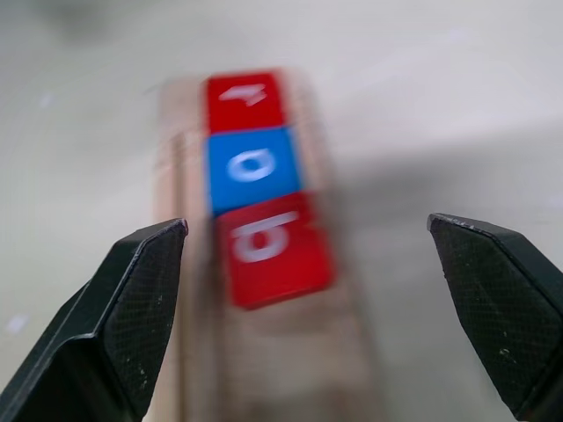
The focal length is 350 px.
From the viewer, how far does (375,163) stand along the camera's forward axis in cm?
13.0

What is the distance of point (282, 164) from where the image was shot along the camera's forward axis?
11.9 centimetres

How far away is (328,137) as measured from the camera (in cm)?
13.6

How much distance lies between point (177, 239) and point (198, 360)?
34 mm

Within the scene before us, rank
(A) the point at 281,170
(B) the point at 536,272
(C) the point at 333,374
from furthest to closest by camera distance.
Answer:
(A) the point at 281,170, (C) the point at 333,374, (B) the point at 536,272

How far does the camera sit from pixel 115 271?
2.57 inches

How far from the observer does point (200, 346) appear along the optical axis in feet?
0.314

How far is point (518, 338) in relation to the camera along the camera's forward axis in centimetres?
6.6

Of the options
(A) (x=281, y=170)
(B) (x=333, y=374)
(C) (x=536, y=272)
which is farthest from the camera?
(A) (x=281, y=170)

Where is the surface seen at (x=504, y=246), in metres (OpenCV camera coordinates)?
(0.047, 0.007, 0.071)

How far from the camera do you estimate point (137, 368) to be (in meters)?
0.066

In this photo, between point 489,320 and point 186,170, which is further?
point 186,170

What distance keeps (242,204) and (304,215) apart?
0.067ft

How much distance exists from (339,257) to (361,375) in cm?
3.5

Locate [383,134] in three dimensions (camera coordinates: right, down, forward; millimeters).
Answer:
(42, -30, 136)

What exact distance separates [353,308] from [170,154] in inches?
3.30

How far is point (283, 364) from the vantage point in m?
0.094

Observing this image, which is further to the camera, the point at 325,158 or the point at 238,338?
the point at 325,158

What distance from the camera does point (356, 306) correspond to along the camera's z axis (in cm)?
10.2

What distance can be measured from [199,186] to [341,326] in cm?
6.5

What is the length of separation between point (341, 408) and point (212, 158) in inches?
3.39

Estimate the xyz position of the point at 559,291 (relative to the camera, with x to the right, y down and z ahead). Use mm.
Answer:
(50, 14, 61)

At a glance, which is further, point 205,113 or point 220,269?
point 205,113
